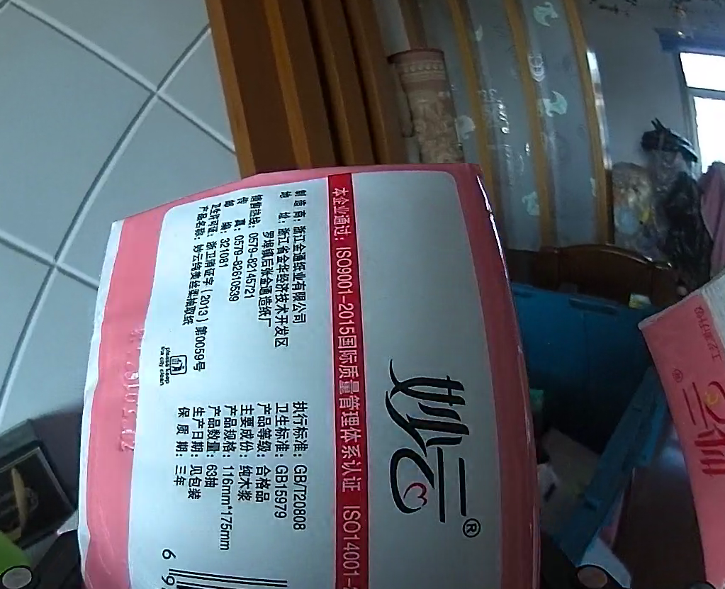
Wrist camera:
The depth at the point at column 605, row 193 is 125.3 centimeters.
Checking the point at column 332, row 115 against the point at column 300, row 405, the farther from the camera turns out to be the point at column 332, row 115.
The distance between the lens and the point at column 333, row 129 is 103.9 centimeters.
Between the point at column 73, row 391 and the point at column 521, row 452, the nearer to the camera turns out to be the point at column 521, row 452.
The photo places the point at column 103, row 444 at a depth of 7.3 centimeters.
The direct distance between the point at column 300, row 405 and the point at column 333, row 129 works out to 106.1 centimeters.
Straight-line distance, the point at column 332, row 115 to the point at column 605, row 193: 89.3 centimeters.
